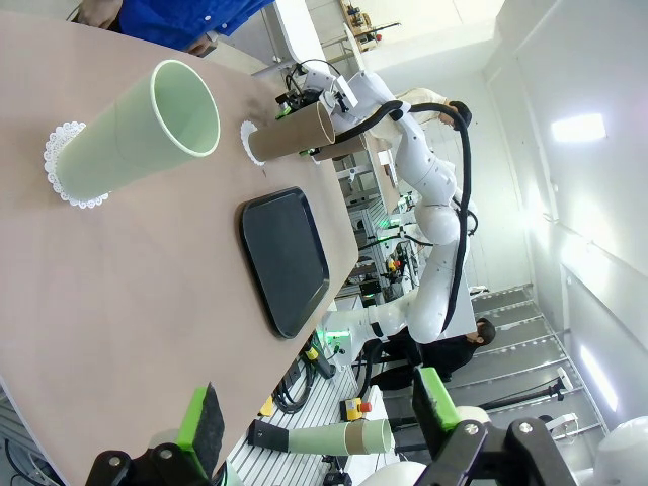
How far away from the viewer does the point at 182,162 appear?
27.4 centimetres

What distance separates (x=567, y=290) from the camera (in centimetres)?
360.0

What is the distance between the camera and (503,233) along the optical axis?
4.575 m

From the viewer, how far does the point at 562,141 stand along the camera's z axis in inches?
120.67

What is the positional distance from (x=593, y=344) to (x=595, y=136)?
214.0cm

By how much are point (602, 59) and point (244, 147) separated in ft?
9.871

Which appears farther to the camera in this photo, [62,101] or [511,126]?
[511,126]

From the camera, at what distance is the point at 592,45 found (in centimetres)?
201.7

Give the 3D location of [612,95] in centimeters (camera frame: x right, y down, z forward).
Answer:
(230.0, -121.2, 201.3)

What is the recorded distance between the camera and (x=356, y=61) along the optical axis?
141.55 inches

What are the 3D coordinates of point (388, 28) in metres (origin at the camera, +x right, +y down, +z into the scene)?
(0.888, -2.798, 3.997)

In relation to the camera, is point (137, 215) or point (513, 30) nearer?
point (137, 215)

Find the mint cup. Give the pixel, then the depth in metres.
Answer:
[142, 137], 0.241 metres

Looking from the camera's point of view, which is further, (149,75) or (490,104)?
(490,104)

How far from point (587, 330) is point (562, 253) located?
0.925m

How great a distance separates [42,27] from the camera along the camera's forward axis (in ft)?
0.863

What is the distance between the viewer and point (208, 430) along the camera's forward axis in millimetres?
109

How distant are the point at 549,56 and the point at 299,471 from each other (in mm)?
3963
